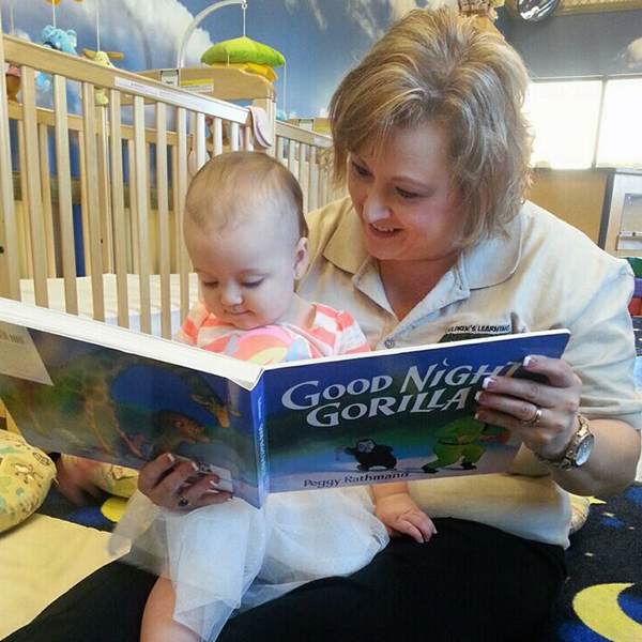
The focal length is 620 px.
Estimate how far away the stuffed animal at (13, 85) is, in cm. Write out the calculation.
Opposite edges: (13, 65), (13, 101)
Physical size ≈ 9.9 cm
Size in the image = 101 − 65 = 36 px
Distance from the camera = focal length × physical size / size in the image = 620 × 9.9 / 36 = 170.5 cm
